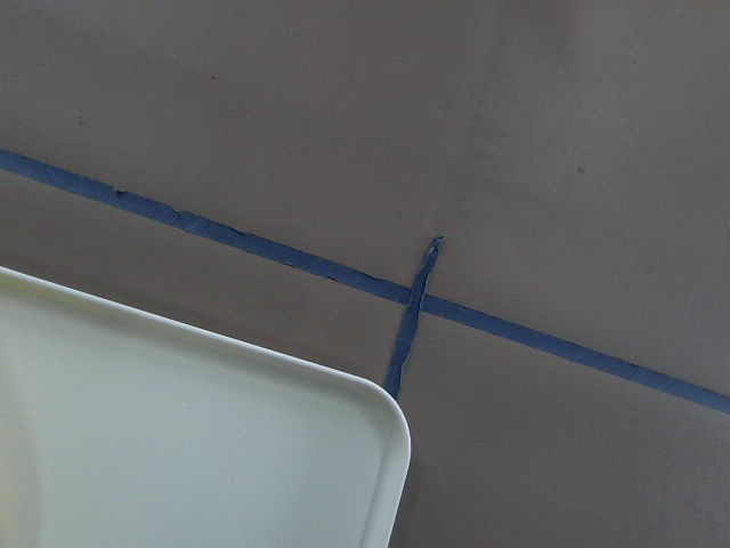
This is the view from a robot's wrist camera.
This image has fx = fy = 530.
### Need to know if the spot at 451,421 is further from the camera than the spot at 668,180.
Nope.

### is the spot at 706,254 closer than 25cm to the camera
Nope.

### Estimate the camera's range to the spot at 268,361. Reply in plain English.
26.4cm or so.

